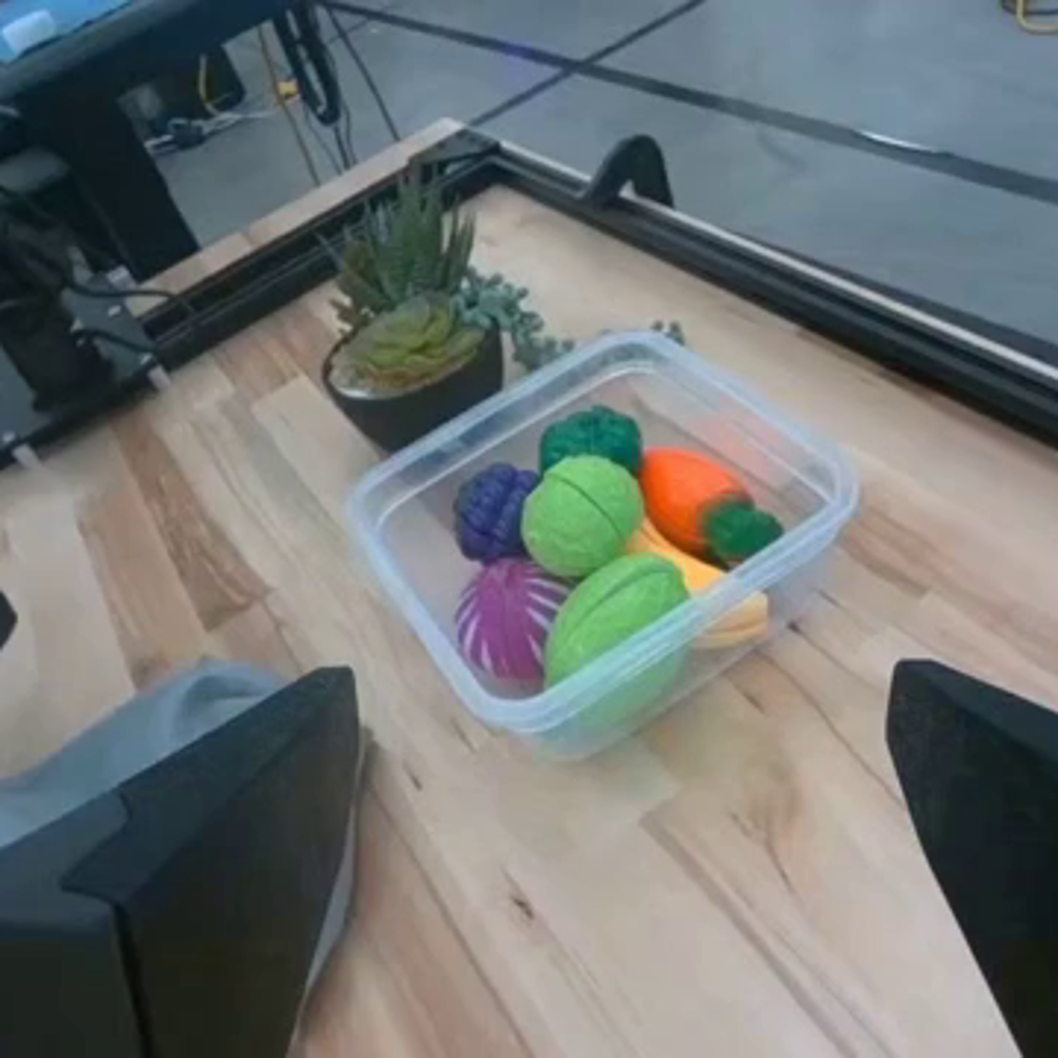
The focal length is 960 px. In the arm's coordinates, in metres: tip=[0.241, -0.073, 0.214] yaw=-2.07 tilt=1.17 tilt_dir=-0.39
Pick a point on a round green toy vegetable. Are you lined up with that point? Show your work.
Round green toy vegetable: at (601, 430)
Going straight down, the gripper lands: below the picture
Error right in the picture ~ -0.026 m
Error up in the picture ~ 0.278 m
Picture right, in the arm's axes = (cos(yaw), sin(yaw)) = (cos(-2.07), sin(-2.07)) = (-0.479, -0.878)
Picture up, in the arm's axes = (-sin(yaw), cos(yaw)) = (0.878, -0.479)
Move = error right * picture right + error up * picture up = -0.026 * (-0.479, -0.878) + 0.278 * (0.878, -0.479) = (0.257, -0.110) m
New position = tip + move = (0.241, -0.073) + (0.257, -0.110) = (0.498, -0.183) m
Distance to move = sqrt(0.257**2 + (-0.110)**2) = 0.280 m
Lined up (within 0.02 m)? 0.280 >= 0.02, so no
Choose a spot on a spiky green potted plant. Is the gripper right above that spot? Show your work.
Spiky green potted plant: at (418, 365)
Going straight down, the gripper lands: below the picture
Error right in the picture ~ -0.117 m
Error up in the picture ~ 0.345 m
Picture right, in the arm's axes = (cos(yaw), sin(yaw)) = (cos(-2.07), sin(-2.07)) = (-0.479, -0.878)
Picture up, in the arm's axes = (-sin(yaw), cos(yaw)) = (0.878, -0.479)
Move = error right * picture right + error up * picture up = -0.117 * (-0.479, -0.878) + 0.345 * (0.878, -0.479) = (0.359, -0.063) m
New position = tip + move = (0.241, -0.073) + (0.359, -0.063) = (0.600, -0.136) m
Distance to move = sqrt(0.359**2 + (-0.063)**2) = 0.364 m
Lined up (within 0.02 m)? 0.364 >= 0.02, so no
